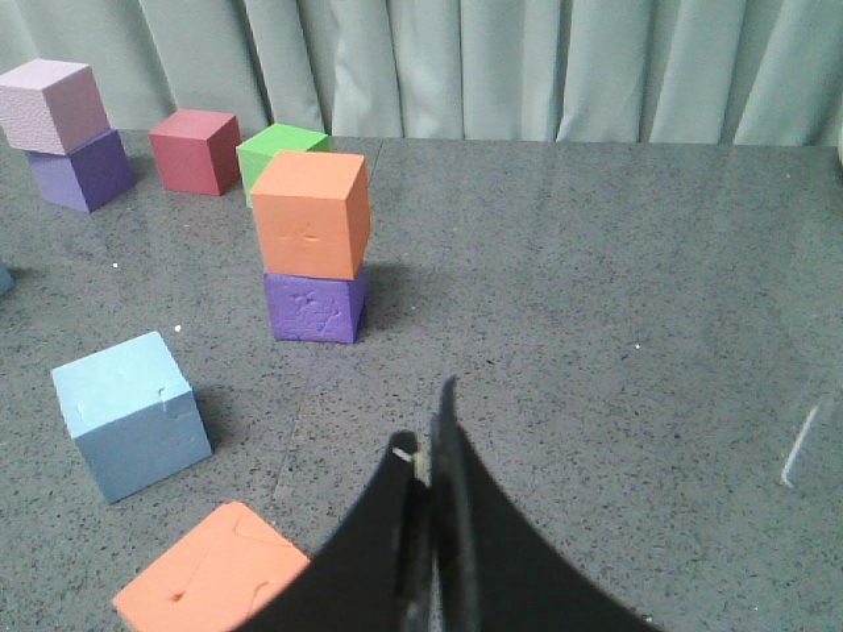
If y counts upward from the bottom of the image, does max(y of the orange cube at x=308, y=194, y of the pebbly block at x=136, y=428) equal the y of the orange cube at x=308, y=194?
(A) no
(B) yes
B
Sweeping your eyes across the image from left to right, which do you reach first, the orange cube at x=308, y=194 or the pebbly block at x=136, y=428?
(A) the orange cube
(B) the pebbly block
B
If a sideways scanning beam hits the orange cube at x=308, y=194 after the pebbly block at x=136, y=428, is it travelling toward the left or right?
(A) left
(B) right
B
